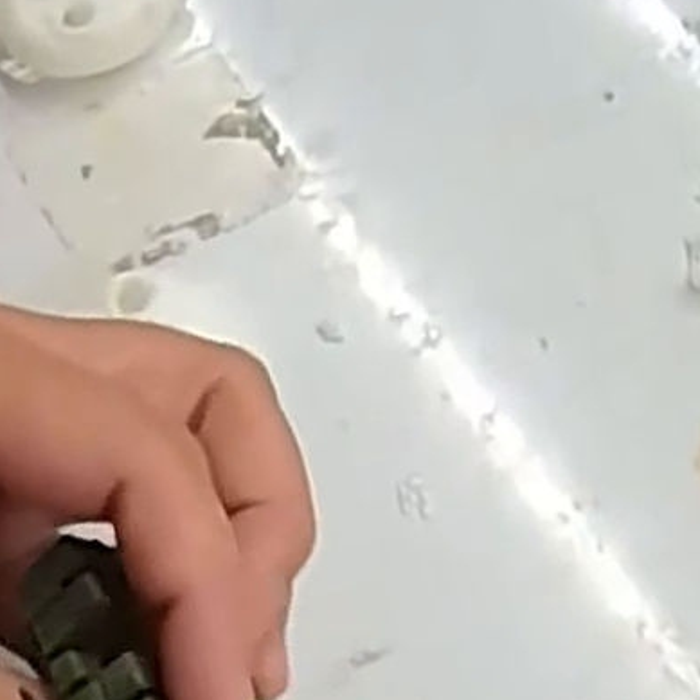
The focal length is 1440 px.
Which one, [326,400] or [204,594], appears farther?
[326,400]

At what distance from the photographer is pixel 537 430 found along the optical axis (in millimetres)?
298

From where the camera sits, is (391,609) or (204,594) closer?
(204,594)

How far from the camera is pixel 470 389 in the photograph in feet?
0.986

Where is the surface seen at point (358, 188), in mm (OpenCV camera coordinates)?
(2, -36, 320)

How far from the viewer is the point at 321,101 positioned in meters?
0.329

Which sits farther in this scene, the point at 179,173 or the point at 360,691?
the point at 179,173

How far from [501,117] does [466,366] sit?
63mm

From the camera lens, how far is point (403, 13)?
0.338m

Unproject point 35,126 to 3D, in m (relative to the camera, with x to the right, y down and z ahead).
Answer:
(-0.071, -0.051, 0.322)

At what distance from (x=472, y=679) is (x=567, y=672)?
0.018m

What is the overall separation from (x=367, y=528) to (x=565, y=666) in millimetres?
46

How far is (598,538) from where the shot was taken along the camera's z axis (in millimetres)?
289

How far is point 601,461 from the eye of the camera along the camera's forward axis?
0.296 m

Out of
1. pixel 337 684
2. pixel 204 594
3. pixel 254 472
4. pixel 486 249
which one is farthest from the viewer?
pixel 486 249

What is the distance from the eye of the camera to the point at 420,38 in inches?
13.23

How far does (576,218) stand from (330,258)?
55 millimetres

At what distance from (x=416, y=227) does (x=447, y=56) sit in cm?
4.6

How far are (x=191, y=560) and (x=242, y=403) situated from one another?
0.116 feet

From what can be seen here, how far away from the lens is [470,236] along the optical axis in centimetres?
31.5

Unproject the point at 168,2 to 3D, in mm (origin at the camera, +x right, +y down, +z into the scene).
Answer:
(-42, -80, 325)

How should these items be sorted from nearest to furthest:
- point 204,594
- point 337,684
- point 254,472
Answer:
point 204,594
point 254,472
point 337,684

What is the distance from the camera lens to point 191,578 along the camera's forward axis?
7.56 inches
